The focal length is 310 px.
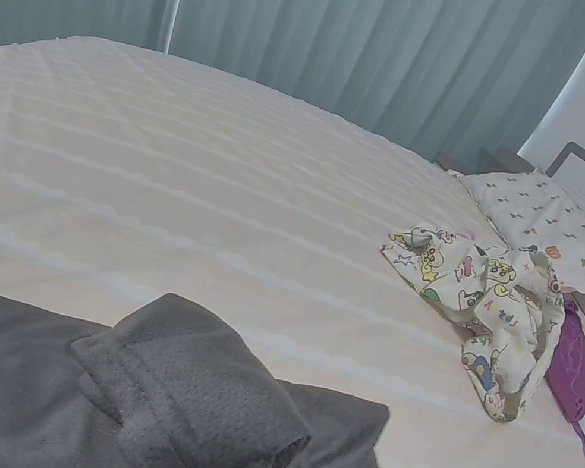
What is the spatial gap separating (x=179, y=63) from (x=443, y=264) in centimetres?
102.7

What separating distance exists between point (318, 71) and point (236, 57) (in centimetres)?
38.0

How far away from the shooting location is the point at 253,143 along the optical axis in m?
0.570

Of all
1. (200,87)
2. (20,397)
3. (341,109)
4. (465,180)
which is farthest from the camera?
(341,109)

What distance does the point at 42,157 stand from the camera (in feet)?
0.966

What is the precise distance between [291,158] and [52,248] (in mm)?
444

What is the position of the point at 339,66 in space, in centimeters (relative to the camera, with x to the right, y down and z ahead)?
(23.1, -77.0, 139.4)

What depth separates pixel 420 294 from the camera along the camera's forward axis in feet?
1.303

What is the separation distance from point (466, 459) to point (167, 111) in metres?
0.671

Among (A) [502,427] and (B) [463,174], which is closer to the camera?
(A) [502,427]

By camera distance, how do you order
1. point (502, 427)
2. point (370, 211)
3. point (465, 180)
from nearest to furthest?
point (502, 427)
point (370, 211)
point (465, 180)

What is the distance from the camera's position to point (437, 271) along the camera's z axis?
1.311 ft

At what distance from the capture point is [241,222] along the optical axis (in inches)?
13.63

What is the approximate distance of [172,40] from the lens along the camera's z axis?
1332mm

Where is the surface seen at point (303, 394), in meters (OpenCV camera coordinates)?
(0.010, 0.103, 0.184)

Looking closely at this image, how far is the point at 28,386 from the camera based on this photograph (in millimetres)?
113

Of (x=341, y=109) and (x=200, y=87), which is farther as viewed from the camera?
(x=341, y=109)

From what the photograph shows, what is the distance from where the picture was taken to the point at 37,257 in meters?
0.193

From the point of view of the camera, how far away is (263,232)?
349 mm

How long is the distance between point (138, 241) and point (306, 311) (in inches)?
6.56

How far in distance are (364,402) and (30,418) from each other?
0.721 feet

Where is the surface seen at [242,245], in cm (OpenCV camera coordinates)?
(-5.1, 1.1, 31.4)

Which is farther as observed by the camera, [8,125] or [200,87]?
[200,87]
